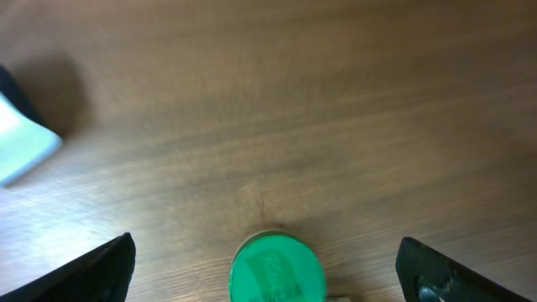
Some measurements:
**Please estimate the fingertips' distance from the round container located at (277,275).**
about 10.3 cm

